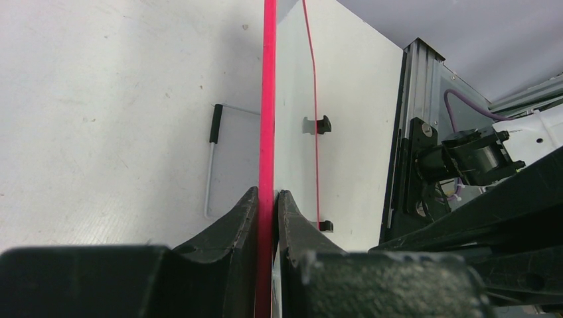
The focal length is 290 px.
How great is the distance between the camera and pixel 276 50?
0.150 metres

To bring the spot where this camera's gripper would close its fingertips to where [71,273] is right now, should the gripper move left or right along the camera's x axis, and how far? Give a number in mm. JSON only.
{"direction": "left", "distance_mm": 19}

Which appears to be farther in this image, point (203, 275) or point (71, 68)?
point (71, 68)

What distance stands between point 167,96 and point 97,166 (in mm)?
115

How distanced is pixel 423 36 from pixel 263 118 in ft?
2.157

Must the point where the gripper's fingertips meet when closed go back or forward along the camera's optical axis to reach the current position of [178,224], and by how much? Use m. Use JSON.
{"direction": "forward", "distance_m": 0.176}

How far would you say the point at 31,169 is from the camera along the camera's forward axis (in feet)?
0.907

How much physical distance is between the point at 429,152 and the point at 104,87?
0.501 m

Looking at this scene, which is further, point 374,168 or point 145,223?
point 374,168

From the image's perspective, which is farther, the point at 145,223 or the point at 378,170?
the point at 378,170

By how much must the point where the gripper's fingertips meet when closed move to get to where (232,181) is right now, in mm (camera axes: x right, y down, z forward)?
(-55, 8, 217)

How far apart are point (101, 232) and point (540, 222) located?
347mm

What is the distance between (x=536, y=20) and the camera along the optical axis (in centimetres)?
55.2

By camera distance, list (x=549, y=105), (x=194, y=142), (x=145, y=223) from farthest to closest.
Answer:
(x=549, y=105), (x=194, y=142), (x=145, y=223)

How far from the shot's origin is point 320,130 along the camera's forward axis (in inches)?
17.13

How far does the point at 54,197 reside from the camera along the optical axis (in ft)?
0.917

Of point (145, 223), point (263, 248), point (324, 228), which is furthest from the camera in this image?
point (324, 228)

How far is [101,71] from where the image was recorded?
1.073 feet

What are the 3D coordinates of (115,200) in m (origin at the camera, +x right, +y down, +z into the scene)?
(-0.174, 0.040, 0.303)

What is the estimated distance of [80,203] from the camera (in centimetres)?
28.8

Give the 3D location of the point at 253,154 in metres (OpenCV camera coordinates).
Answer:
(-0.036, -0.011, 0.390)

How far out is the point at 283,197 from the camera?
0.126m

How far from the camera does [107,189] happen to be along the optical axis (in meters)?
0.302

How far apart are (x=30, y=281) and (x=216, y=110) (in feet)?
1.178

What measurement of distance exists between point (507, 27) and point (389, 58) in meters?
0.247

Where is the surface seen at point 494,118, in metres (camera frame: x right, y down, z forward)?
(0.539, -0.112, 0.714)

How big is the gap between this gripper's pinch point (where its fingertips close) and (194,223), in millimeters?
214
